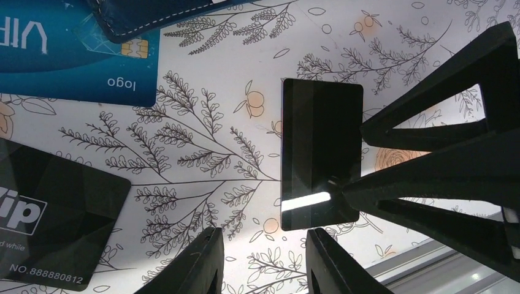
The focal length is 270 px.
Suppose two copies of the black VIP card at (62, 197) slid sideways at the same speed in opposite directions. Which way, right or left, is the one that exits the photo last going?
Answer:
right
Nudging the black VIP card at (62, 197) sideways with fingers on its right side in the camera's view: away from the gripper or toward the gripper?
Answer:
away from the gripper
